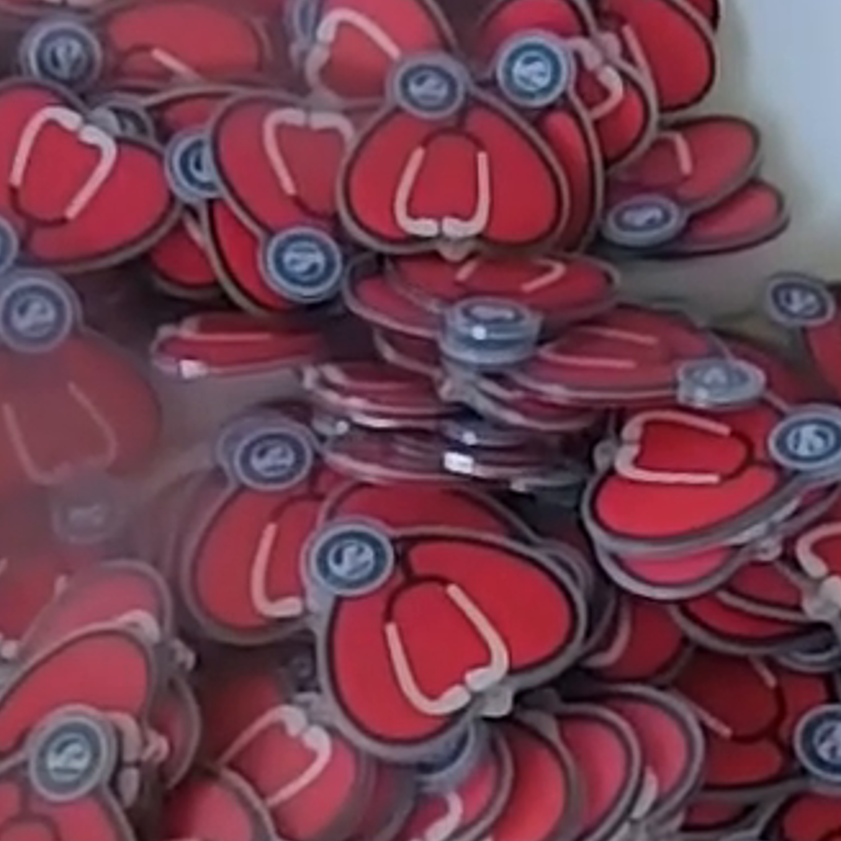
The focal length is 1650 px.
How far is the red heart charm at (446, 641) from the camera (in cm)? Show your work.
Edges: (313, 630), (587, 630)
Physical size ~ 5.4 cm
Size in the image = 587 - 313 = 274 px
Distance = focal length * physical size / size in the image = 1650 * 5.4 / 274 = 32.5 cm
